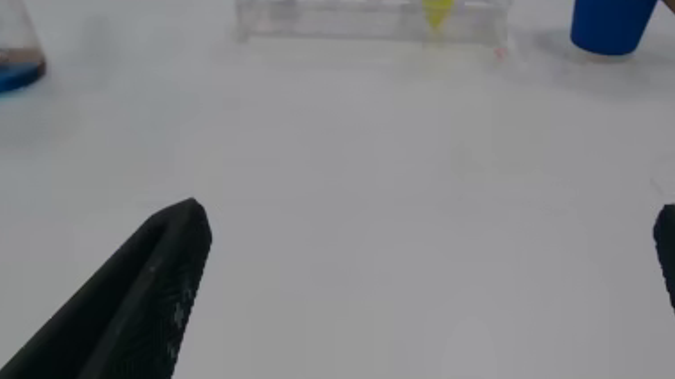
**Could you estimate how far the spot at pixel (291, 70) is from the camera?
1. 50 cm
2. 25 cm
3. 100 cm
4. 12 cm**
1.

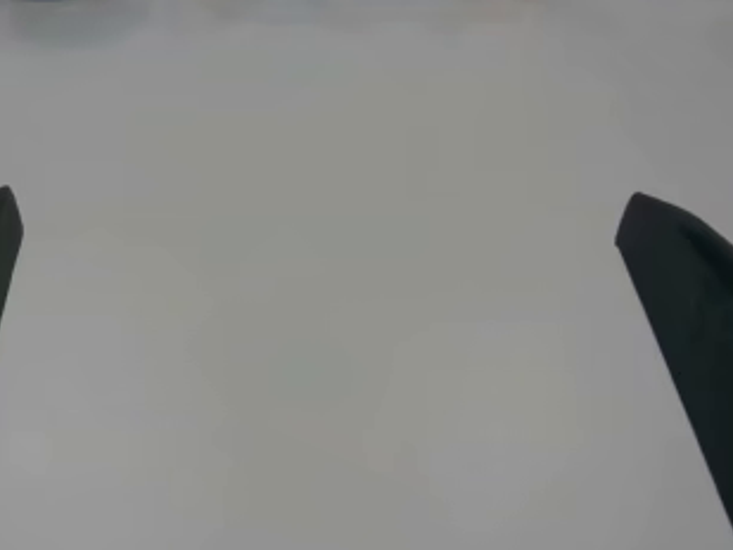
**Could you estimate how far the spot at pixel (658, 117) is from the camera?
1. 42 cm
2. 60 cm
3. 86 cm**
1.

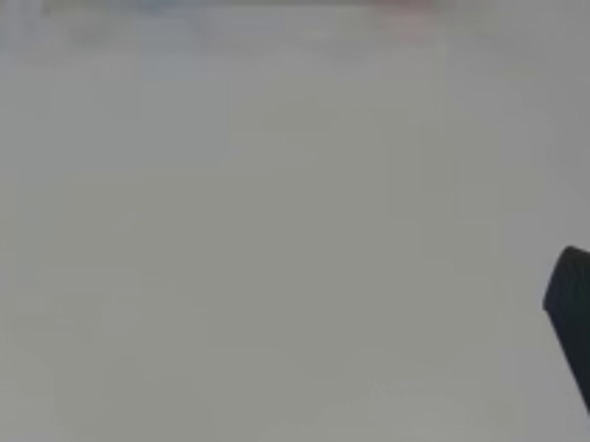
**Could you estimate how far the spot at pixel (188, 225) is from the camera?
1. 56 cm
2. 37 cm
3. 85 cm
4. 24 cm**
2.

